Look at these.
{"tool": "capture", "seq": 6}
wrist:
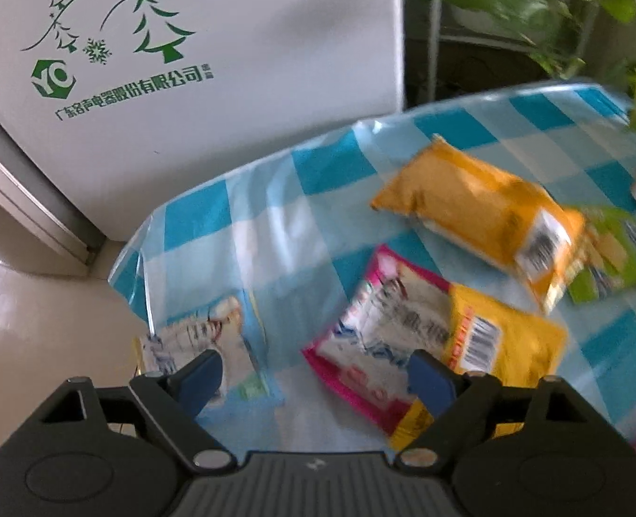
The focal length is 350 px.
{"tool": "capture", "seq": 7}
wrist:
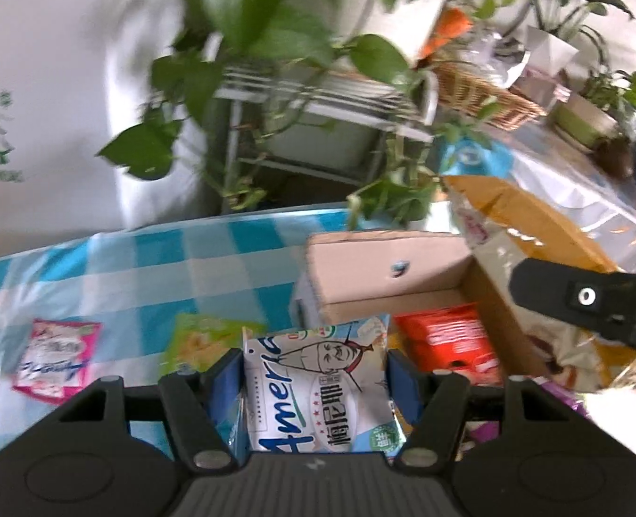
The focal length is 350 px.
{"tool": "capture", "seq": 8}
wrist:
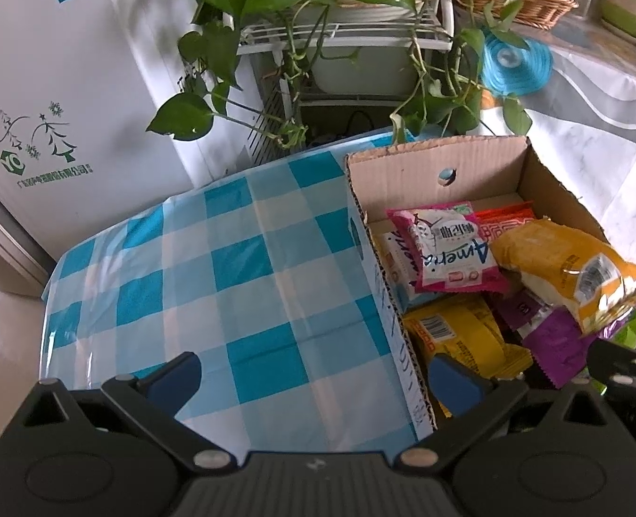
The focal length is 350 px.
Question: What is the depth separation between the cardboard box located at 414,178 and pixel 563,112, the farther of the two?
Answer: 6.4 cm

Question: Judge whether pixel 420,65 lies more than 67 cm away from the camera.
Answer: no

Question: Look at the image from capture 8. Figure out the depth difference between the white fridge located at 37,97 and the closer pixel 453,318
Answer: 7.8 cm

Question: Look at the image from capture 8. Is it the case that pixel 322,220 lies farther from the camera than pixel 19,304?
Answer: no

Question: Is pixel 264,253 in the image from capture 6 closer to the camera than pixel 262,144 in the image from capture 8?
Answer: yes

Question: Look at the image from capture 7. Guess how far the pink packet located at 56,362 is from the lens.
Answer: 21.1 cm

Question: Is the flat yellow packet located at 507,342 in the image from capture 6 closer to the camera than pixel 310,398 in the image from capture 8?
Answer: yes

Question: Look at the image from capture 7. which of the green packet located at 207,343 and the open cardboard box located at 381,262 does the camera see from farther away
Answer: the open cardboard box

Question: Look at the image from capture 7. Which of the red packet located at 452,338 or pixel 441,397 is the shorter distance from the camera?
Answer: pixel 441,397

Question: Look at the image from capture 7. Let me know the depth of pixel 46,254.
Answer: 30.5 cm

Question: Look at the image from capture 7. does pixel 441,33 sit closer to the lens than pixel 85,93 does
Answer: no

